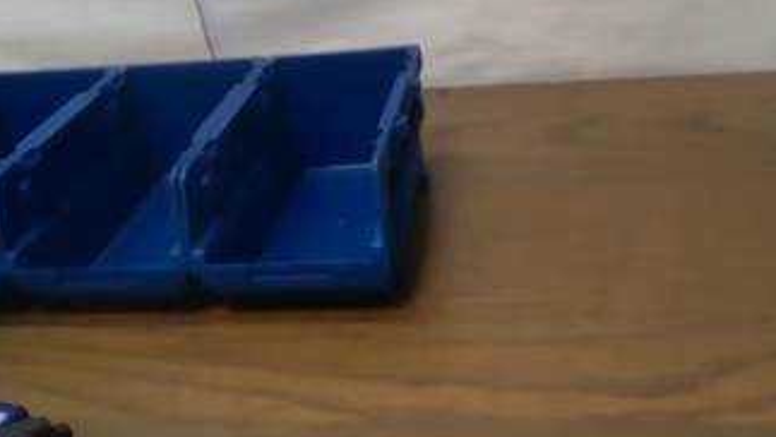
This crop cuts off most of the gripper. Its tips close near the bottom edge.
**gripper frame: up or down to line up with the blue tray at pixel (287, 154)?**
Down

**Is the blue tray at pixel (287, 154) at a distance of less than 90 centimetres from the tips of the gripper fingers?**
Yes

